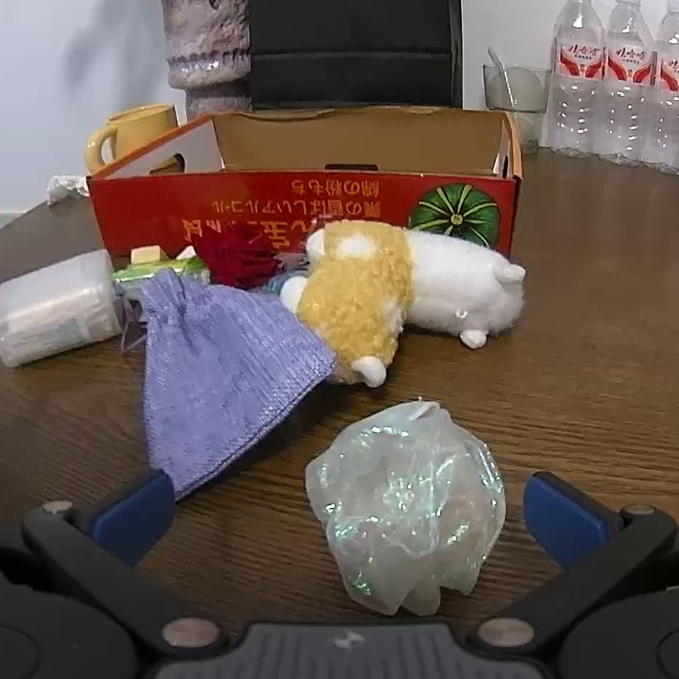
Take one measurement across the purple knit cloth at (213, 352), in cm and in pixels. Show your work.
Real size: about 8.4 cm
Endpoints: (144, 412), (276, 299)
Size in the image = sqrt((276 - 144)^2 + (412 - 299)^2) = 174 px
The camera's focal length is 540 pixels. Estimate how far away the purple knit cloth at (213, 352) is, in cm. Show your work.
Depth = focal length * real size / size in the image = 540 * 8.4 / 174 = 26.1 cm
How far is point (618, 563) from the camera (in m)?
0.07
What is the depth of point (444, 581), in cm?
14.8
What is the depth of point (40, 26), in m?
0.78
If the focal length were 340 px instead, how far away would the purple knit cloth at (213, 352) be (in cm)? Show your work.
Depth = focal length * real size / size in the image = 340 * 8.4 / 174 = 16.4 cm
